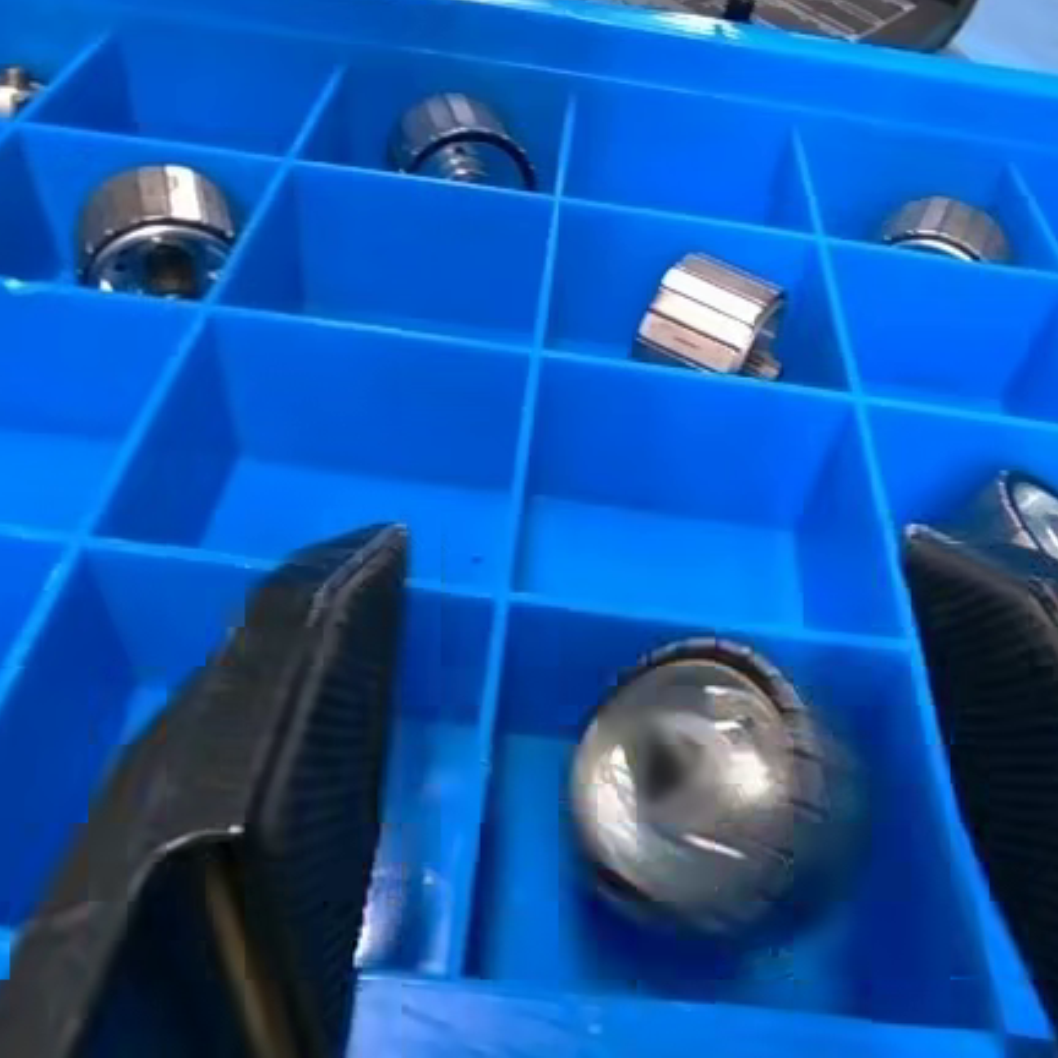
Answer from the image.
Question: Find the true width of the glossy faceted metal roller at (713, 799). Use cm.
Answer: 3.2cm

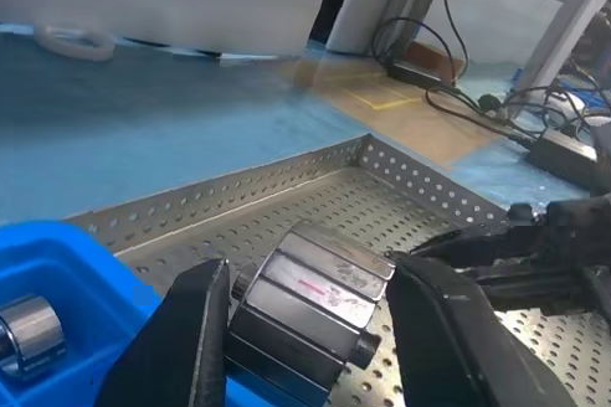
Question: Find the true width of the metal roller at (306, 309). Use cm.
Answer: 2.9cm

